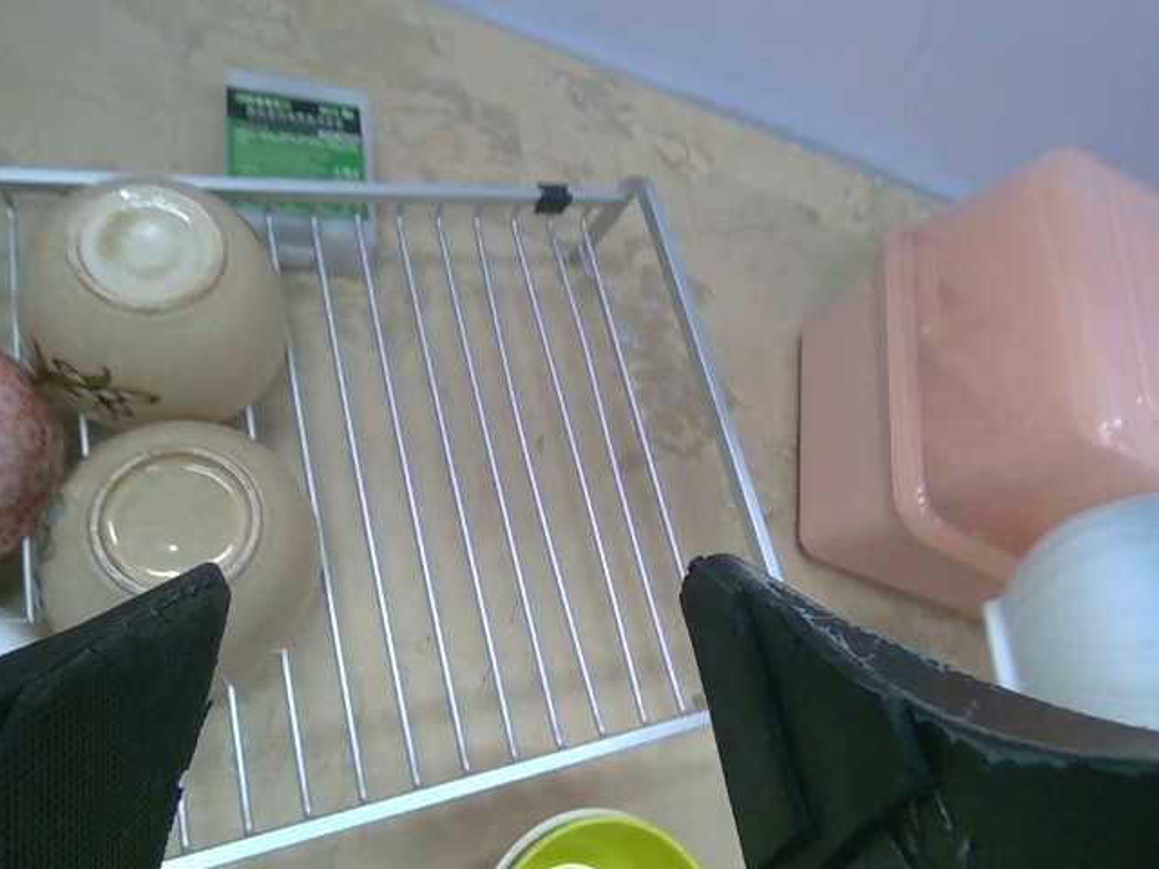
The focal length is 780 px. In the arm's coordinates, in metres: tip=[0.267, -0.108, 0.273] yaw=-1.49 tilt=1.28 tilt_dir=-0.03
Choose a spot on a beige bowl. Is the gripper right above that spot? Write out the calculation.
Beige bowl: pixel (154, 299)
Going straight down, the gripper lands at: (299, 703)
Gap right in the picture ≈ -0.083 m
Gap up in the picture ≈ 0.137 m
Picture right, in the arm's axes = (cos(yaw), sin(yaw)) = (cos(-1.49), sin(-1.49)) = (0.081, -0.997)
Picture up, in the arm's axes = (-sin(yaw), cos(yaw)) = (0.997, 0.081)
Move = gap right * picture right + gap up * picture up = -0.083 * (0.081, -0.997) + 0.137 * (0.997, 0.081) = (0.130, 0.094) m
New position = tip + move = (0.267, -0.108) + (0.130, 0.094) = (0.397, -0.014) m
Length of the move = sqrt(0.130^2 + 0.094^2) = 0.160 m
Lined up (within 0.02 m)? 0.160 >= 0.02, so no
